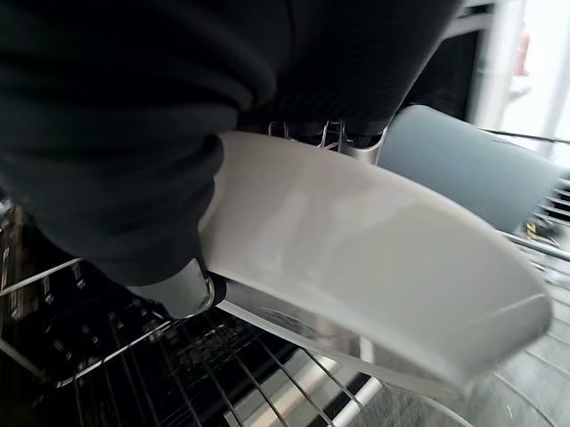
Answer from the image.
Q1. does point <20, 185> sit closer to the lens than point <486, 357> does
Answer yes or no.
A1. yes

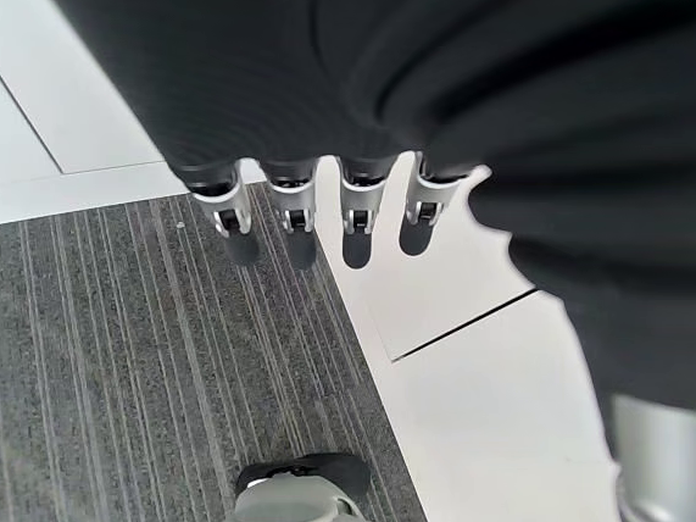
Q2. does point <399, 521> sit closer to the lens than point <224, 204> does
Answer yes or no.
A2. no

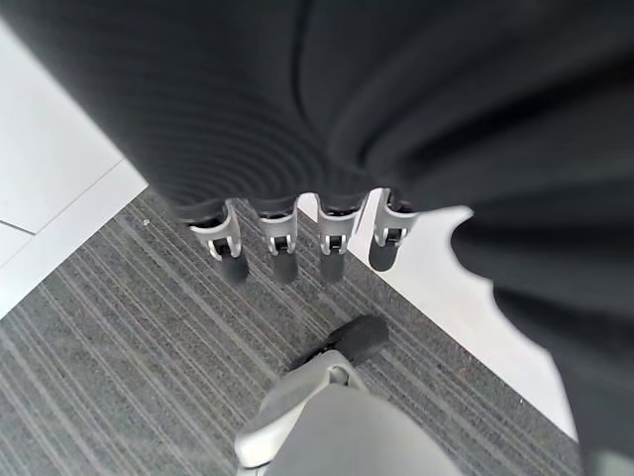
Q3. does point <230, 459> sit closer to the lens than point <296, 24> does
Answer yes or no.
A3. no

